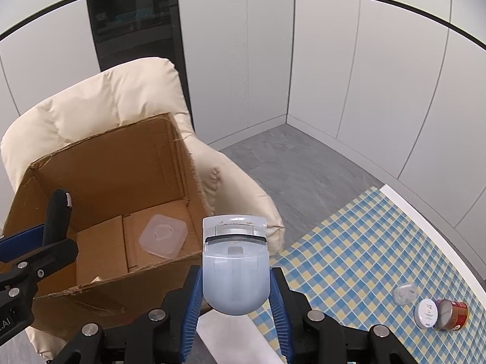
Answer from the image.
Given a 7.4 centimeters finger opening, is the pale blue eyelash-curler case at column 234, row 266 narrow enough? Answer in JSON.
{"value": true}
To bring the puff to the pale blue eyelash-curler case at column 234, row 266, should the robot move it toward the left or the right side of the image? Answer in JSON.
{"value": "right"}
